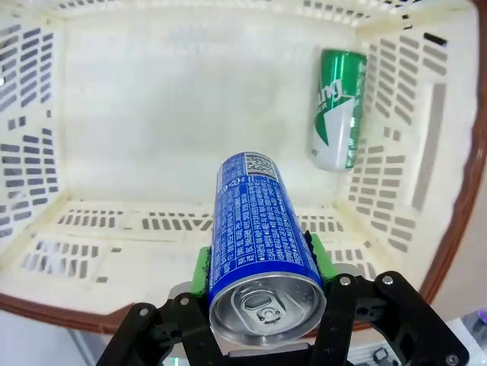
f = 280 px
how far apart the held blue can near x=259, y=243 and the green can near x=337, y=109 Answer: roughly 20.6 centimeters
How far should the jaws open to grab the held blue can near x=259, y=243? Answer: roughly 4.5 centimeters
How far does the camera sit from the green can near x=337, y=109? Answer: roughly 26.7 centimeters
